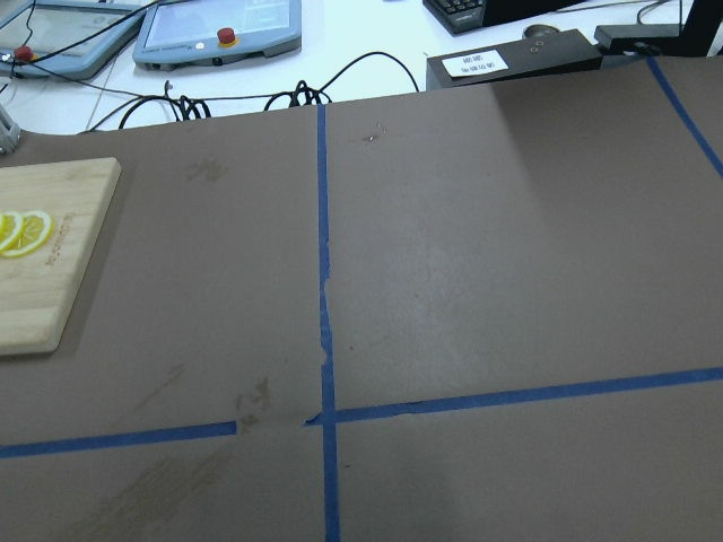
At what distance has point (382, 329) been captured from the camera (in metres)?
0.440

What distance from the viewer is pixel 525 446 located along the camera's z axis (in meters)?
0.371

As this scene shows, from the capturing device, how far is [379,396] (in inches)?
15.88

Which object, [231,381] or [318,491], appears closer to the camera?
[318,491]

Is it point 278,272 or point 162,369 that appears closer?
point 162,369

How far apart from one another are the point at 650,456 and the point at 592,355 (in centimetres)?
8.2

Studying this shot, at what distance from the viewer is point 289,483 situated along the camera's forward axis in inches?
14.55

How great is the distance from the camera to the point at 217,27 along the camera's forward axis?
36.77 inches

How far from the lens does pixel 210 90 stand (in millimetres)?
861

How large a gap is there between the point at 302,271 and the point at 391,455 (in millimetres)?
188

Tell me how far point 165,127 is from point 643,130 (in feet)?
1.802

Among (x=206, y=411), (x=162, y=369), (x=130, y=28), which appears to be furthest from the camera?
(x=130, y=28)

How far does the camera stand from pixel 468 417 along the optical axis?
1.270 ft

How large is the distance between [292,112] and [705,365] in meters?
0.497

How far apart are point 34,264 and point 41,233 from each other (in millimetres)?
38

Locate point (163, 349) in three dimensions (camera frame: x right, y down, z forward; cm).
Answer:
(-17.1, 6.9, 44.7)

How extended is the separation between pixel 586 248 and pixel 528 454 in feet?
0.660

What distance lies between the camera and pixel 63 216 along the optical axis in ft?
1.748

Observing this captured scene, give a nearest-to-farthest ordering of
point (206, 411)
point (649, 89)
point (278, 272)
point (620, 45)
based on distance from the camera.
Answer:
point (206, 411) < point (278, 272) < point (649, 89) < point (620, 45)

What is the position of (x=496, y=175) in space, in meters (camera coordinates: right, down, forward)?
(0.138, -0.097, 0.540)

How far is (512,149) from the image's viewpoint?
22.11 inches

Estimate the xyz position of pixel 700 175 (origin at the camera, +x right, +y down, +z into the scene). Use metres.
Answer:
(0.334, -0.093, 0.514)

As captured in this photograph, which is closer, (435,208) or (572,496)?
(572,496)
